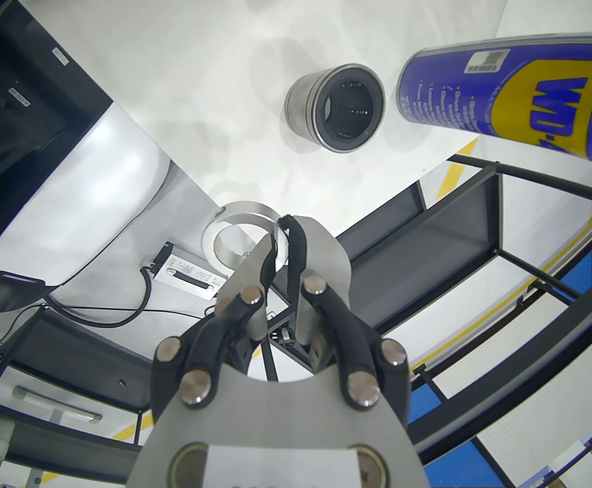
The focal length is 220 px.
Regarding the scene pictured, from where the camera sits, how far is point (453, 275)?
742mm

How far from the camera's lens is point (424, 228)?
0.588 metres

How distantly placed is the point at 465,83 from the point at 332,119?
9.9 cm

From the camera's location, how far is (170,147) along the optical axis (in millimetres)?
185

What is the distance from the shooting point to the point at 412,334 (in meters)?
1.757

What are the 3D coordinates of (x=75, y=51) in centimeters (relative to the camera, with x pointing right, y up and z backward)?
(-14.6, 12.9, -13.8)

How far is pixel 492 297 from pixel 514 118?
252.5cm

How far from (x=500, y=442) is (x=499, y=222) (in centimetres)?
193.7

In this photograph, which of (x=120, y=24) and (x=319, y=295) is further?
(x=120, y=24)

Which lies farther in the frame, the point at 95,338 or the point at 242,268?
the point at 95,338

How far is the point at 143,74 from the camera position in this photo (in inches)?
6.12

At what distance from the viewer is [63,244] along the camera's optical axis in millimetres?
422

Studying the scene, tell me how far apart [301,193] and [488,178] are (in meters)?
0.632

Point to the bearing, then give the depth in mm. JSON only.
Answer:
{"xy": [336, 113], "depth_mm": 189}

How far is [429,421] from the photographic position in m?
0.308

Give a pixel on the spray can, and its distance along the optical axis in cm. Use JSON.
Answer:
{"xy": [499, 92], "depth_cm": 11.8}

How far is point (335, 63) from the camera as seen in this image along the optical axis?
0.179m

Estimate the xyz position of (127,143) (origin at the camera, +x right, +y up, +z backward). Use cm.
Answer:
(-28.6, 17.0, -39.2)

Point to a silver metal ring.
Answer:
[230,235]

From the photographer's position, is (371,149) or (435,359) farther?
(435,359)
